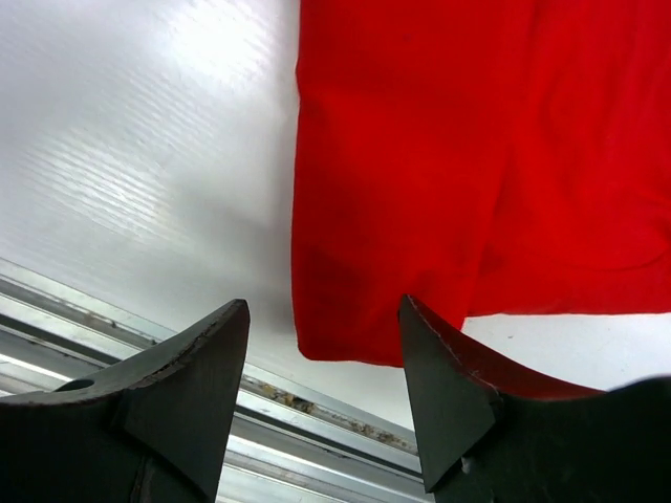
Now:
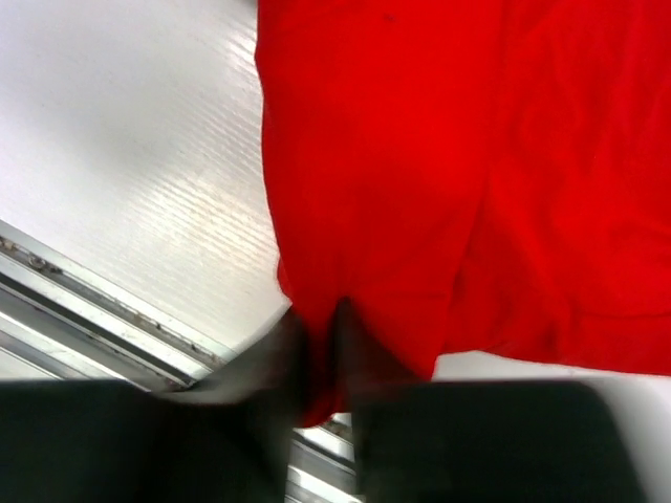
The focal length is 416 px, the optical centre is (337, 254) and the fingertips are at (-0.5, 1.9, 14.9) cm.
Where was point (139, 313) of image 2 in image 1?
[92, 313]
